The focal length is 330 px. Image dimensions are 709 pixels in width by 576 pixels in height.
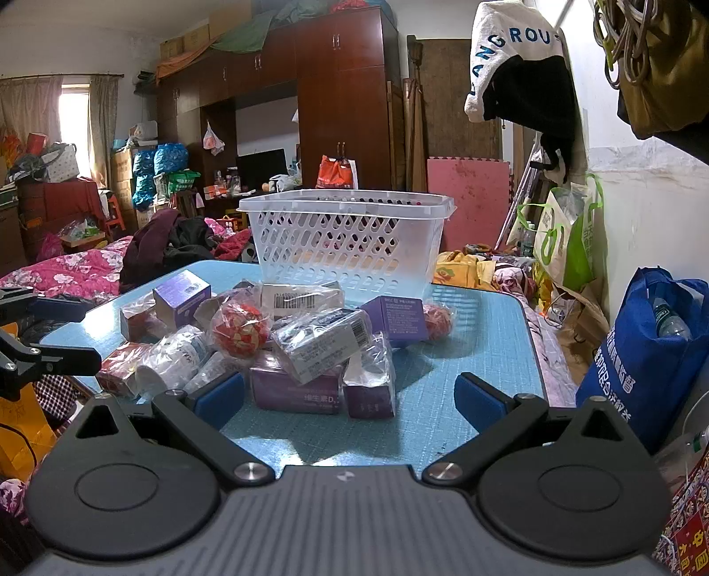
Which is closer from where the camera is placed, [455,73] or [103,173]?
[455,73]

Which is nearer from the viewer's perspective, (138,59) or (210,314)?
(210,314)

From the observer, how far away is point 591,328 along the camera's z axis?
617 millimetres

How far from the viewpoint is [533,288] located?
1.087 m

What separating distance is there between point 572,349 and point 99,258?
2.146 meters

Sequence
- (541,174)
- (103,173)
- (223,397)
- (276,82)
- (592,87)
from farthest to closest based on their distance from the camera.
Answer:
(103,173) → (276,82) → (541,174) → (592,87) → (223,397)

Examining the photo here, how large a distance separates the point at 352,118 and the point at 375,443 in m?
2.589

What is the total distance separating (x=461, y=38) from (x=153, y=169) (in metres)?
3.286

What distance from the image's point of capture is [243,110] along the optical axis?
10.022 ft

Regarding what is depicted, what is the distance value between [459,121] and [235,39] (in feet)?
7.365

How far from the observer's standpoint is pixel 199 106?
2731 millimetres

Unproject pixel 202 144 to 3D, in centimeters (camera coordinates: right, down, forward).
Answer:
(-153.3, -155.9, 288.9)

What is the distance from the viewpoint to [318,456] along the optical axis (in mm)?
196

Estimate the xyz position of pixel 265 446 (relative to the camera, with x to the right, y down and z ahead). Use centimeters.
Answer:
(-5.8, 10.2, 20.3)

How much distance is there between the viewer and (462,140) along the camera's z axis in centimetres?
254.8

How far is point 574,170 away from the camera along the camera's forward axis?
1054mm

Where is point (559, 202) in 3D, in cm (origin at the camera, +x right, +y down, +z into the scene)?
(64.8, -29.3, 85.9)

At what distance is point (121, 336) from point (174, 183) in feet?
10.100

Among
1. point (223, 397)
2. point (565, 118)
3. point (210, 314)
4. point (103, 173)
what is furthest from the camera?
point (103, 173)

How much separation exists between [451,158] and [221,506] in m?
2.927

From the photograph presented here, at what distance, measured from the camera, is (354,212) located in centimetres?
35.7

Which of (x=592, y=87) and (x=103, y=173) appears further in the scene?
(x=103, y=173)

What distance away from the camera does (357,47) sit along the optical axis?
81.41 inches
